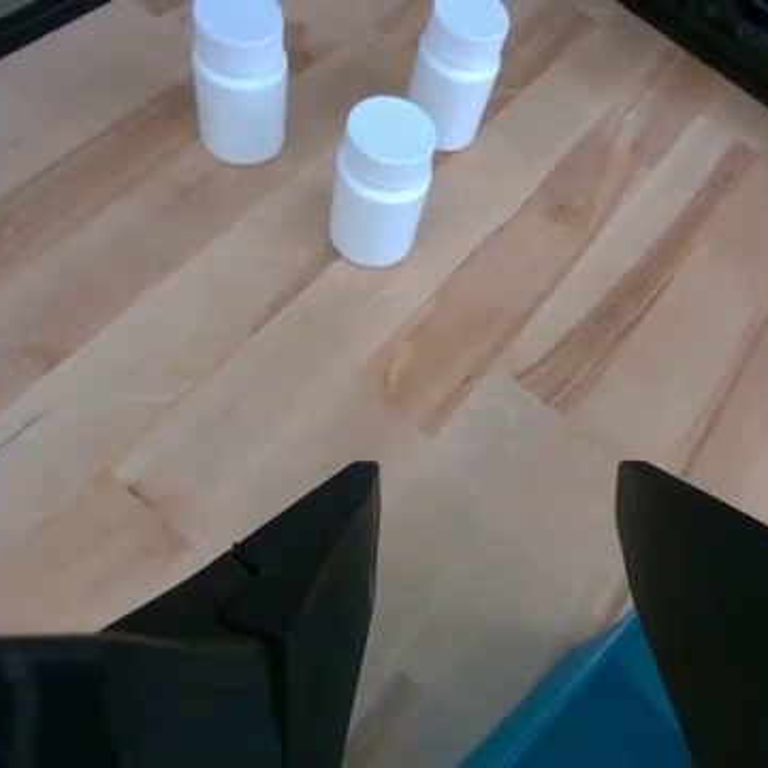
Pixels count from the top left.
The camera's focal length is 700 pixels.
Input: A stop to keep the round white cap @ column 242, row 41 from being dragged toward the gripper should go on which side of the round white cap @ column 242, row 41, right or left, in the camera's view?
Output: right
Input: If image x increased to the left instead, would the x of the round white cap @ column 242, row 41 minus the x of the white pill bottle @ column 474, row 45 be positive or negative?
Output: positive
